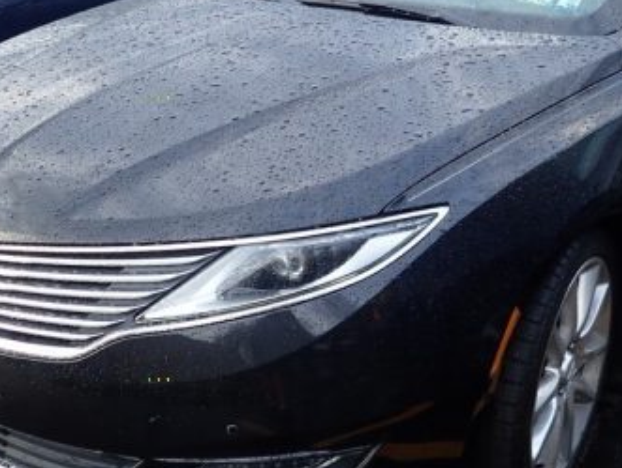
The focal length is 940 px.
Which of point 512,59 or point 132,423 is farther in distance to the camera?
point 512,59

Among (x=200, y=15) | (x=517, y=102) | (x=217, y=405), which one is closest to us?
(x=217, y=405)

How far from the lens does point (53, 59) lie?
2.76 meters

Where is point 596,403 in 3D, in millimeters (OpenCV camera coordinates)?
(813, 481, 2673)

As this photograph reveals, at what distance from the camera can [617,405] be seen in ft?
9.90

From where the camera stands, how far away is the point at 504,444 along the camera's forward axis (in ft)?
7.11

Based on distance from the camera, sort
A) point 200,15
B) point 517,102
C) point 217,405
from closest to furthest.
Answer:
point 217,405
point 517,102
point 200,15

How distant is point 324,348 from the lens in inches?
71.9

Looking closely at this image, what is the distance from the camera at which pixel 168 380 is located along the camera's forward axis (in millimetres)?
1848

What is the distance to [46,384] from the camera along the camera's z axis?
1925mm

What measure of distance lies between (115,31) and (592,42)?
4.79 feet

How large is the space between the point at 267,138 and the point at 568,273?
78 cm

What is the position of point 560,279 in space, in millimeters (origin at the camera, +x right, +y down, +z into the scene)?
(584, 105, 2181)

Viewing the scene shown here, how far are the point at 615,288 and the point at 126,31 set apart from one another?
1.66 metres

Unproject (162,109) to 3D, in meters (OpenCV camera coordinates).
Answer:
(-0.36, -0.30, 2.30)

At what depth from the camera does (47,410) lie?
1947 mm

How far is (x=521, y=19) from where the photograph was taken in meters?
2.71

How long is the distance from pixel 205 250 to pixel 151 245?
0.36 feet

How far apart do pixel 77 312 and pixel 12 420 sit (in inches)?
11.3

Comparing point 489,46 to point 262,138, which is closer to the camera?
point 262,138

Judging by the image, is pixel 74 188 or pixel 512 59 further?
pixel 512 59

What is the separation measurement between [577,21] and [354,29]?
2.13ft

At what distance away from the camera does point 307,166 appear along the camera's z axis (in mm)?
2008
